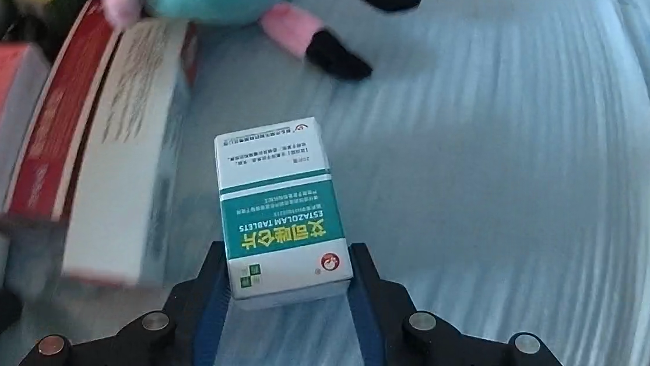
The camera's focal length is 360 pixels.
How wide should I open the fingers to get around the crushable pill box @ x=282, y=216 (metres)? 0.037 metres
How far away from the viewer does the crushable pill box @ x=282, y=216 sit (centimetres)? 11.0 centimetres
